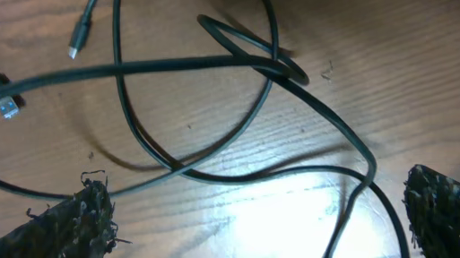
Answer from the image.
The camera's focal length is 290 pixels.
- the silver-tipped plug at 81,33 lateral displacement from the jaws: 129 mm to the left
- approach-axis distance from fingertips to the silver-tipped plug at 81,33: 145 mm
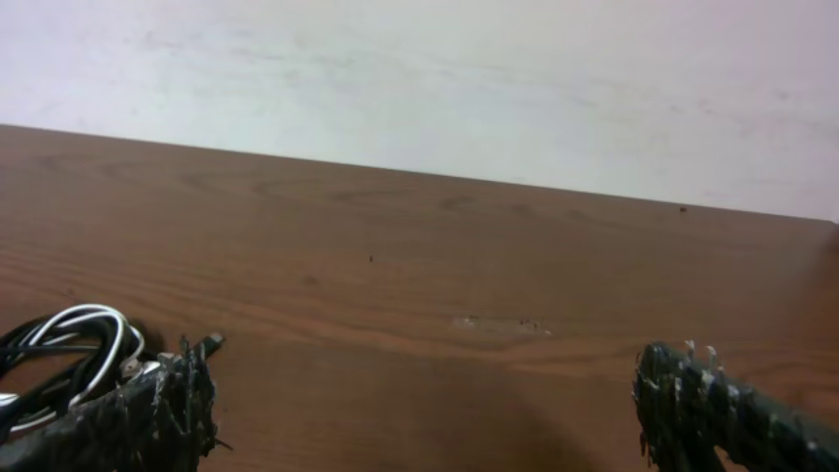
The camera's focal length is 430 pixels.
- the coil at 66,348 lateral displacement from the jaws: 239 mm to the left
- approach-axis distance from fingertips to the coil at 66,348: 155 mm
